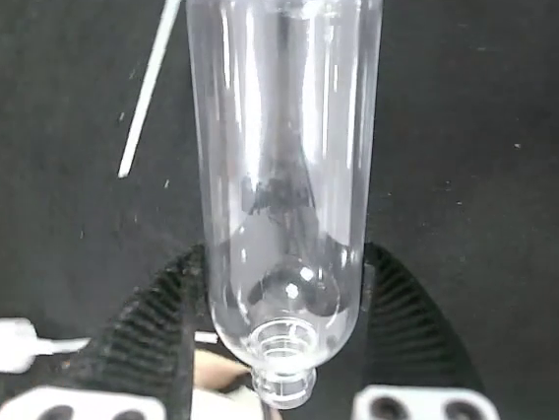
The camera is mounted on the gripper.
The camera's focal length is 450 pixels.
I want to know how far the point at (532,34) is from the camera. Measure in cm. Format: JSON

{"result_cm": 15.0}

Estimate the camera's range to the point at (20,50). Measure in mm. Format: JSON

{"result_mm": 161}

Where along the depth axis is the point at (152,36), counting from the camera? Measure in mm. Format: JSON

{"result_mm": 156}

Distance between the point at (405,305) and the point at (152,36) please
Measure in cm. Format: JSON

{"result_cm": 12.2}

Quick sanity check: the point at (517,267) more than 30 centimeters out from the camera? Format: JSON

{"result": false}

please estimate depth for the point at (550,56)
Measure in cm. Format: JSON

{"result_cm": 15.3}

